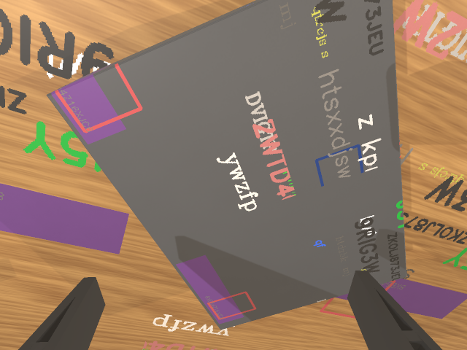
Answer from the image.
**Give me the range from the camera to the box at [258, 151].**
13.0 cm

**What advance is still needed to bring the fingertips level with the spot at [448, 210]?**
10.6 cm

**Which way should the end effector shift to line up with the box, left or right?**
right

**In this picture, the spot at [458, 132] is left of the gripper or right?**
right

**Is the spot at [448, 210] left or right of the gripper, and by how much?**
right 18.7 cm

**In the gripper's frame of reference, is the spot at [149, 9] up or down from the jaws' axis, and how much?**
up 10.1 cm

